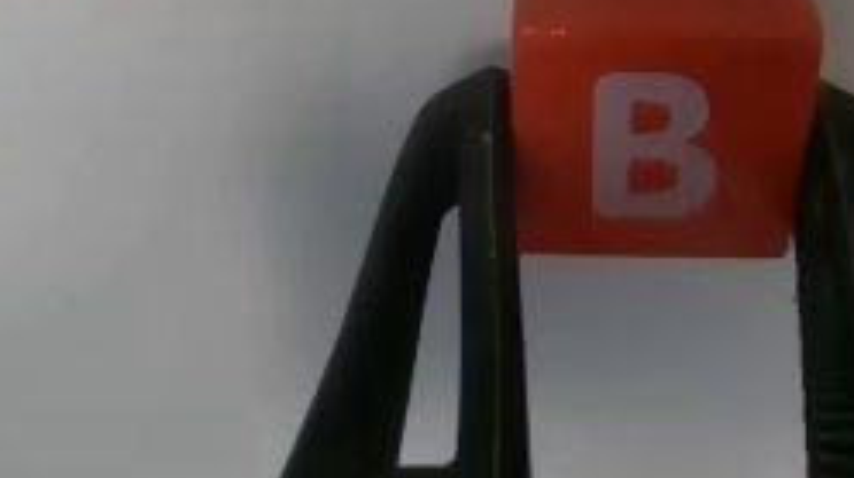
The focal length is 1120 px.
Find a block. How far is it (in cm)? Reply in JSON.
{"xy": [666, 42], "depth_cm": 11.0}
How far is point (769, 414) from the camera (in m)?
0.17
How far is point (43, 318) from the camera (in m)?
0.16
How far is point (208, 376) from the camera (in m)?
0.17
